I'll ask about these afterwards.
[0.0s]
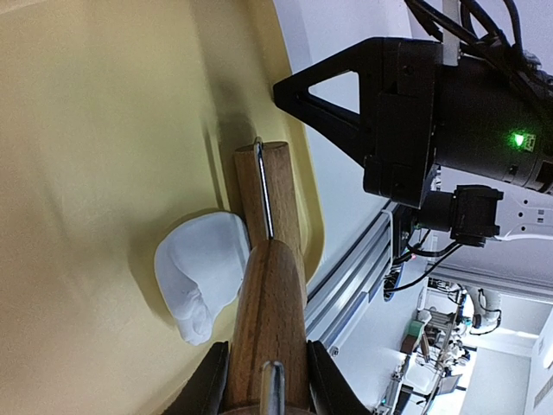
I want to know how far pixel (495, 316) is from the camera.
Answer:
Approximately 152.7cm.
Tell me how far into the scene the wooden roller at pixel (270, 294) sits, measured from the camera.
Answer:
Looks like 9.8cm.
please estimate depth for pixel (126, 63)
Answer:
I'd estimate 10.1cm.
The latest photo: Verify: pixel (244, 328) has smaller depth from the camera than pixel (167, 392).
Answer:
Yes
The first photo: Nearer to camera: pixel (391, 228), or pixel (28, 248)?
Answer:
Pixel (28, 248) is in front.
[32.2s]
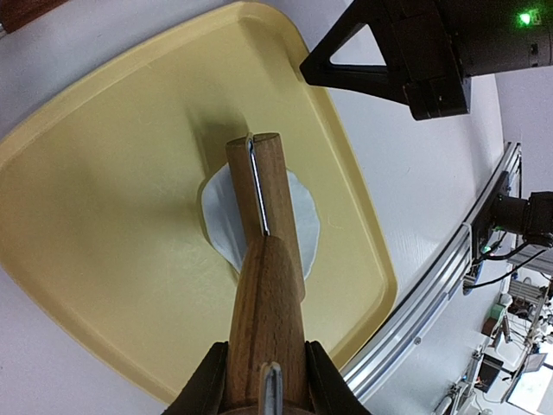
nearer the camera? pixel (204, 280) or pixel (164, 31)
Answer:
The closer one is pixel (164, 31).
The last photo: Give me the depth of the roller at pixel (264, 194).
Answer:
Close to 14.2cm.
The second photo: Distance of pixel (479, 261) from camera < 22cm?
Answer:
No
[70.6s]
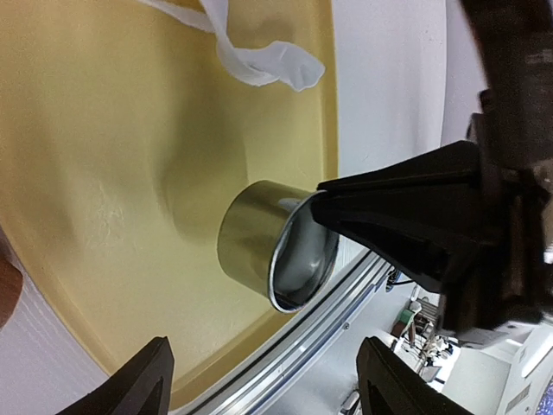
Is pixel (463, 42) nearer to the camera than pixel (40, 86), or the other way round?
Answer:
Closer: pixel (40, 86)
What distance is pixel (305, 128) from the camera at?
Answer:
The camera is 21.1cm from pixel (305, 128).
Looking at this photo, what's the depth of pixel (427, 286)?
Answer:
Roughly 12.8cm.
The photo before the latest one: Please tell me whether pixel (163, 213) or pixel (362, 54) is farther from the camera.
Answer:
Pixel (362, 54), by depth.
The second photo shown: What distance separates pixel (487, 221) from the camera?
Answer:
Roughly 39.7cm.
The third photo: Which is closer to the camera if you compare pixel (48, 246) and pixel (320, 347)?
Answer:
Pixel (48, 246).
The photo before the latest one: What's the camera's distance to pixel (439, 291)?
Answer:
The camera is 34.9cm from pixel (439, 291).
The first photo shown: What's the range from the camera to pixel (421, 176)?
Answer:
I'd say 10.4cm.
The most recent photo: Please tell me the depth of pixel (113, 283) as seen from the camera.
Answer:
13.5cm or so.
